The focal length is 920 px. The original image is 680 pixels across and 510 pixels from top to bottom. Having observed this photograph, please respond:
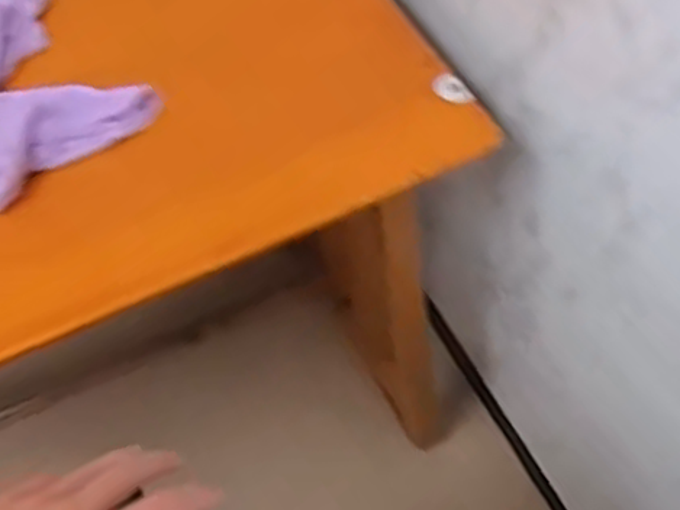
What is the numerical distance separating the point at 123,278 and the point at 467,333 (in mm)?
739

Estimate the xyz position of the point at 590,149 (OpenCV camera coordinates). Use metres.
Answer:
(0.250, -0.107, 0.917)

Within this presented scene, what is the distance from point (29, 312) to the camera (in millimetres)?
824

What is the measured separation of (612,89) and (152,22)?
0.518 meters

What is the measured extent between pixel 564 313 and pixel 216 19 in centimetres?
53.6

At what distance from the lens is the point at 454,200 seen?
53.87 inches

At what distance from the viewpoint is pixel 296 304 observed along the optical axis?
4.914 ft

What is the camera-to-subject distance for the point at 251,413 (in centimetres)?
154.3

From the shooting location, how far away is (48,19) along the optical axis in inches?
40.27

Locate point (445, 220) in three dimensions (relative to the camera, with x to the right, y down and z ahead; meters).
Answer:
(0.161, -0.056, 1.407)

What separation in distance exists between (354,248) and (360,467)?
1.190 feet

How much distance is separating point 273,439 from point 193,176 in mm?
753

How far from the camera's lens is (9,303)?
32.55 inches

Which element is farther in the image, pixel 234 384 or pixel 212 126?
pixel 234 384

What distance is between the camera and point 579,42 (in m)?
0.852

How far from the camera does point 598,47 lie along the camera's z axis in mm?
830

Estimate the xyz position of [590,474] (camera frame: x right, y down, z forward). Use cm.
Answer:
(35.3, 30.5, 134.4)

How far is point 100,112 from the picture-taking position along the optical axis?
3.027 feet

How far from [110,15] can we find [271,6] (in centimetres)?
18.8
